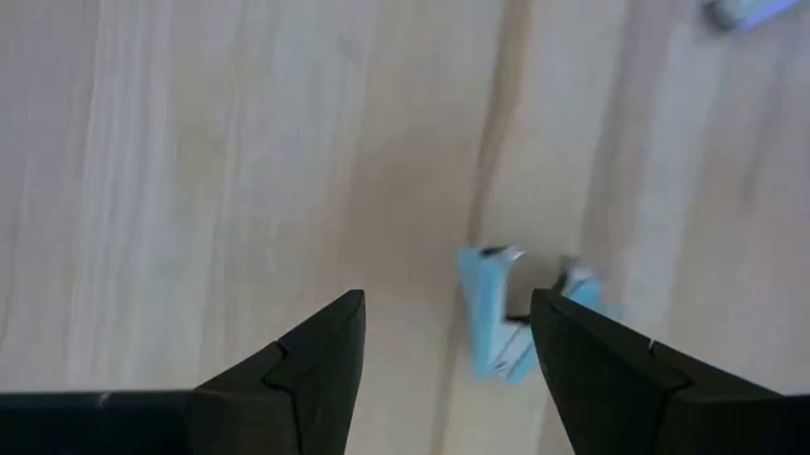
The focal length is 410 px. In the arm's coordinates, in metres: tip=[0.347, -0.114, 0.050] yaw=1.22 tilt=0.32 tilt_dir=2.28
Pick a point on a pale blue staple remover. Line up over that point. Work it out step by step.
Pale blue staple remover: at (514, 321)
Going straight down, the gripper lands at: (413, 271)
Gap right in the picture ≈ 0.038 m
Gap up in the picture ≈ -0.019 m
Picture right, in the arm's axes = (cos(yaw), sin(yaw)) = (cos(1.22), sin(1.22)) = (0.344, 0.939)
Picture up, in the arm's axes = (-sin(yaw), cos(yaw)) = (-0.939, 0.344)
Move = gap right × picture right + gap up × picture up = 0.038 × (0.344, 0.939) + (-0.019) × (-0.939, 0.344) = (0.031, 0.029) m
Target = tip + move = (0.347, -0.114) + (0.031, 0.029) = (0.378, -0.085) m
Length of the move = √(0.031² + 0.029²) = 0.042 m
Lined up to begin with (within 0.02 m)? 0.042 ≥ 0.02, so no
